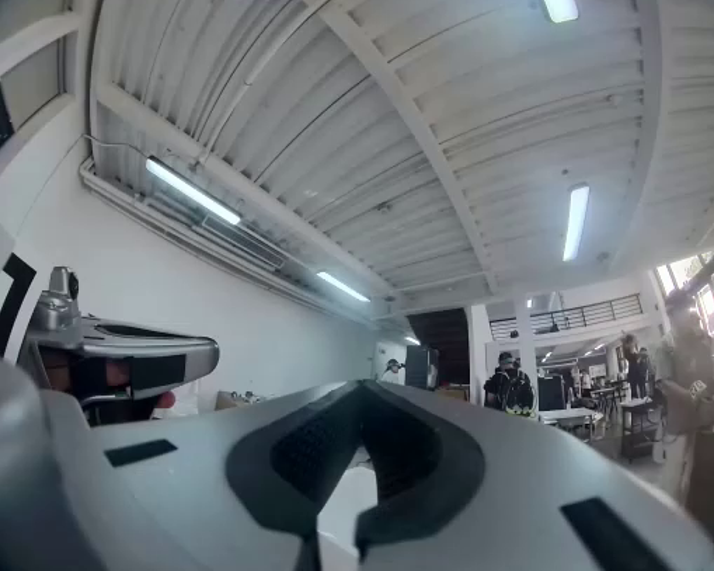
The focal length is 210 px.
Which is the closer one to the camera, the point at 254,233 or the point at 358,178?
the point at 358,178

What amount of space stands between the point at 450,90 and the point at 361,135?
719 millimetres

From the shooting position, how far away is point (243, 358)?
2.957 metres

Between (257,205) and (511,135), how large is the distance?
2.376 meters

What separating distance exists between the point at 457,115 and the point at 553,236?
6.268 feet

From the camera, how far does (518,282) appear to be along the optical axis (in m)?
2.888

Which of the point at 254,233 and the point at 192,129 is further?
the point at 254,233

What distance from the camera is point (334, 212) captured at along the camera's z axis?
2.215 meters

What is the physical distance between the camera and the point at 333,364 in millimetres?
4224

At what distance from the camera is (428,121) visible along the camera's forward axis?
47.61 inches

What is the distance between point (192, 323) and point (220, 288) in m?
0.652

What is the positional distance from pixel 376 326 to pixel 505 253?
128.66 inches

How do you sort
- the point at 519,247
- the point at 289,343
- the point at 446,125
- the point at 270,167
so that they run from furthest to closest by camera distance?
1. the point at 289,343
2. the point at 519,247
3. the point at 270,167
4. the point at 446,125

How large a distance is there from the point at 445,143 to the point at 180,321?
359.0 cm

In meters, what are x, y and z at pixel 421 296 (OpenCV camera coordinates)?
(1.222, 0.220, 3.903)

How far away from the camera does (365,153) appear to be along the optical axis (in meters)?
1.540

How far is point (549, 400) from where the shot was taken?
214.6 cm

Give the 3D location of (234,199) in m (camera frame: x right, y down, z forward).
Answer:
(-1.418, -0.972, 2.162)

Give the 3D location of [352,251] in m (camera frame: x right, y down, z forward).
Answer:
(-0.060, -0.461, 2.875)

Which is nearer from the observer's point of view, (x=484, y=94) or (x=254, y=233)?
(x=484, y=94)

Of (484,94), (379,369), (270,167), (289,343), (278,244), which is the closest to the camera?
(484,94)

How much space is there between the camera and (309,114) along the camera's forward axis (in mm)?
1279

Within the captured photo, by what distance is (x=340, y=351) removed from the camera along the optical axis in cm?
442.0
